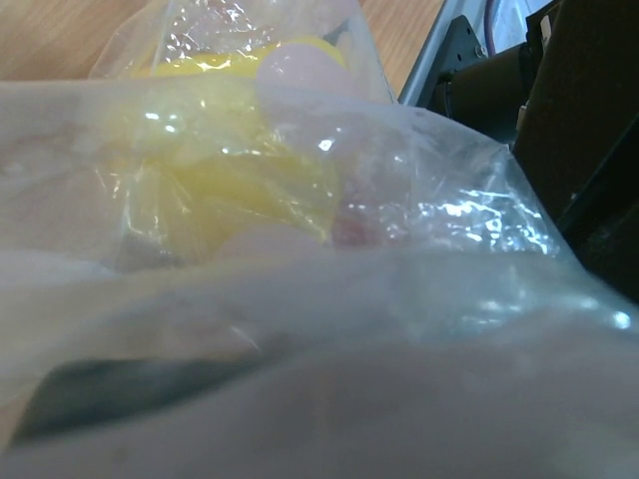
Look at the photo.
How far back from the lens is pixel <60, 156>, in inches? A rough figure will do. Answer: 5in
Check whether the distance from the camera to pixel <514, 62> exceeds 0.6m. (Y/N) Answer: N
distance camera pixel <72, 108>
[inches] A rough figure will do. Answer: 5in
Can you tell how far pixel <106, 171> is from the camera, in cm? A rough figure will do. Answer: 13cm
